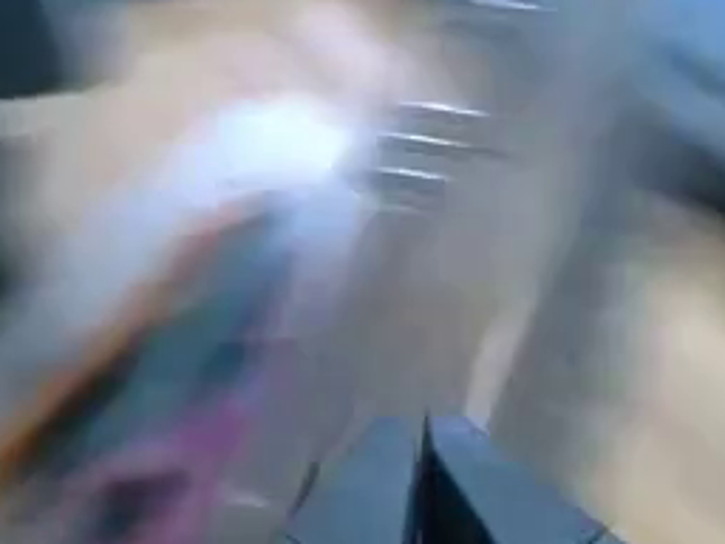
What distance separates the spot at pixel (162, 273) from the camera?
312 millimeters.
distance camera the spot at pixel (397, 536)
73 millimeters.
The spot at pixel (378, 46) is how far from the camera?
418 millimeters.
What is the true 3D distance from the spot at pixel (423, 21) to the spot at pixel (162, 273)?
193 millimeters.
